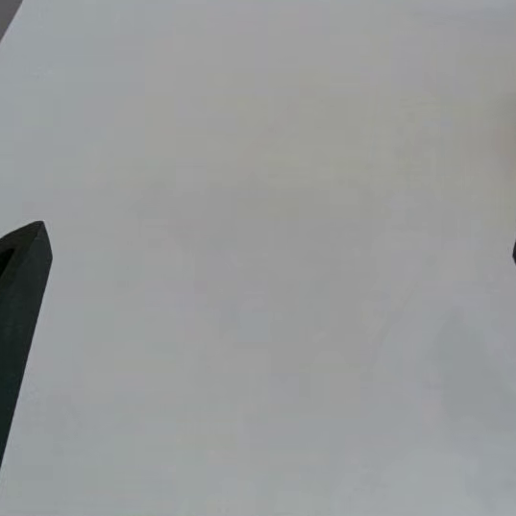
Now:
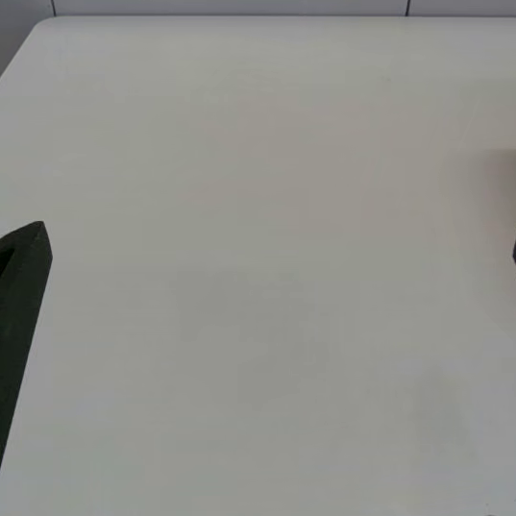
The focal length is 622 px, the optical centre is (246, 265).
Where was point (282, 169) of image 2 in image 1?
[306, 117]
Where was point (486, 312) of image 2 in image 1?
[515, 273]
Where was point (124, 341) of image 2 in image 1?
[149, 305]
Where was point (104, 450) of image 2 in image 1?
[133, 416]
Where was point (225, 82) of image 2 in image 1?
[247, 17]
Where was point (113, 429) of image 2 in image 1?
[141, 394]
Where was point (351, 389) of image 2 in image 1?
[374, 354]
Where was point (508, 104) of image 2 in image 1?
out of view
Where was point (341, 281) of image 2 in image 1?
[367, 239]
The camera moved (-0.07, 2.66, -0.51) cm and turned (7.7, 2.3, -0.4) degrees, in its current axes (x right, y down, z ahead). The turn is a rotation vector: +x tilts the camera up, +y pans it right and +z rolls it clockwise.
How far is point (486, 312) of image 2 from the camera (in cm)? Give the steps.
Same point in image 1: (515, 273)
Lens distortion: small
Corrected for the turn = (515, 273) rotated by (-7.7, -2.3, 0.4) degrees = (488, 358)
Disparity in y = 358 - 312 = 46 px
Pixels from centre = 358 - 265 = 93 px
Depth = (focal length * move down - pixels from centre * move ahead) / disparity = (622 * 2.66 - 93 * (-0.51)) / 46 = (1654.52 - (-47.43)) / 46 = 1701.95 / 46 = 37.0 cm
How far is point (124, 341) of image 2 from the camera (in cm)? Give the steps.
Same point in image 1: (149, 305)
Lens distortion: small
Corrected for the turn = (149, 305) rotated by (-7.7, -2.3, 0.4) degrees = (121, 390)
Disparity in y = 390 - 341 = 49 px
Pixels from centre = 390 - 265 = 125 px
Depth = (focal length * move down - pixels from centre * move ahead) / disparity = (622 * 2.66 - 125 * (-0.51)) / 49 = (1654.52 - (-63.75)) / 49 = 1718.27 / 49 = 35.1 cm
